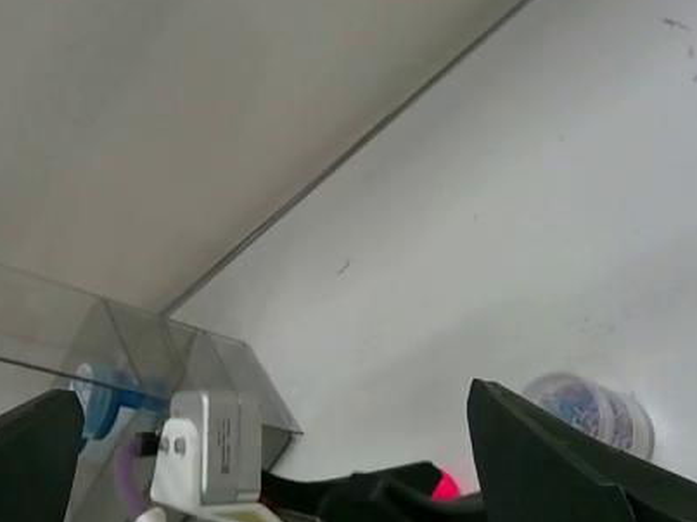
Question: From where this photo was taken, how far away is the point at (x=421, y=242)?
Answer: The depth is 59.3 centimetres.

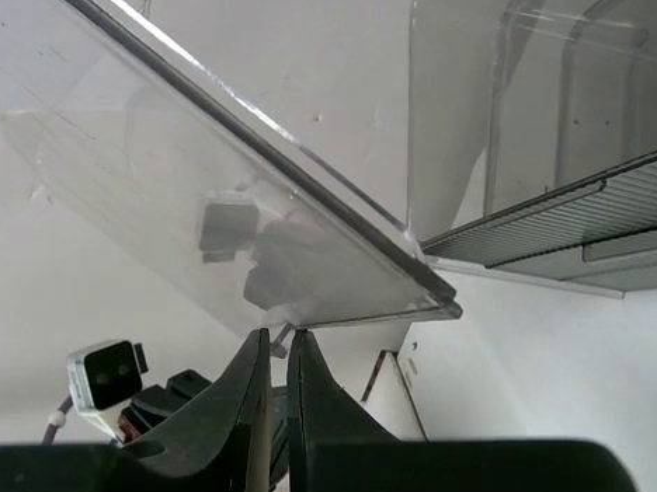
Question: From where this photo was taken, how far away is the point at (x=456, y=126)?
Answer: The depth is 34.5 centimetres.

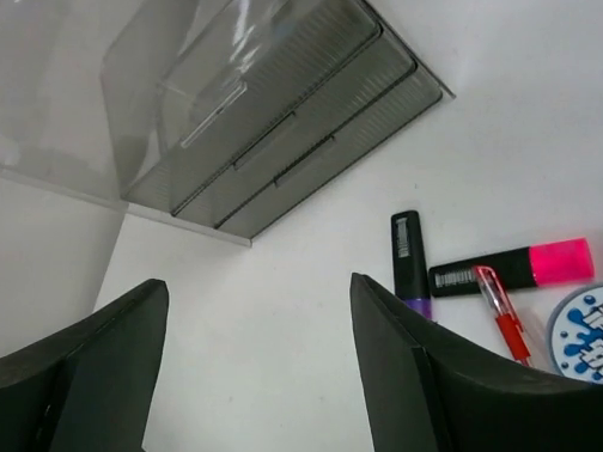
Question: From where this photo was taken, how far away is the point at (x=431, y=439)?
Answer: The depth is 7.4 centimetres.

